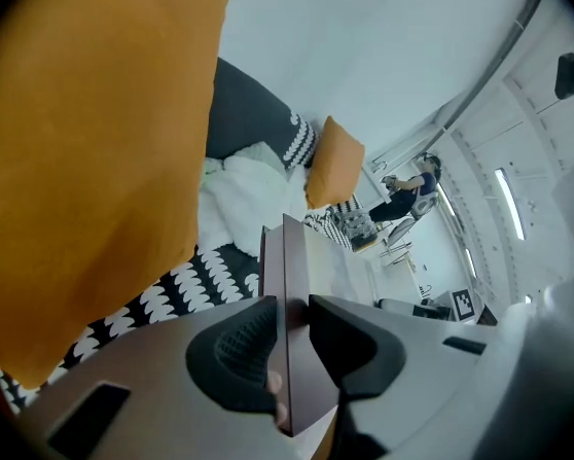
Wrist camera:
Is the spot at 231,322 more than 0.03 metres from where the picture was taken?
yep
From the camera, how far is the spot at 322,172? In metres, please.
0.617 metres.
Estimate the distance that separates the spot at 290,115 and the spot at 322,172. In metres, please.
Approximately 0.267 metres.
How far is the spot at 158,288 to the spot at 417,258? In metres, please.
They're about 7.055 metres apart.
